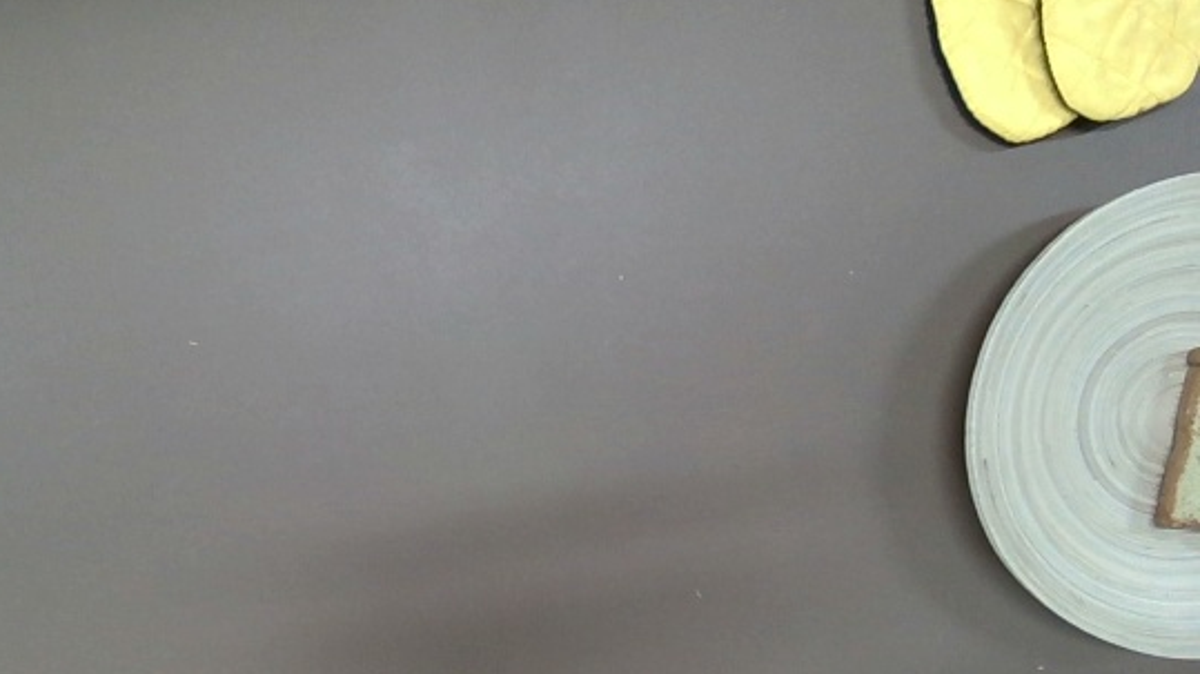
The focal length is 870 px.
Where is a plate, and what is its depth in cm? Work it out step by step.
Location: (1074, 399)
Endpoints: (1083, 219), (1083, 628)
Size in pixels = 628 - 219 = 409 px
True size ≈ 26.0 cm
Depth = focal length * true size / size in pixels = 870 * 26.0 / 409 = 55.3 cm
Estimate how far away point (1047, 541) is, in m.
0.545
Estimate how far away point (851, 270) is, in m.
0.550
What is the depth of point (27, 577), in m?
0.579
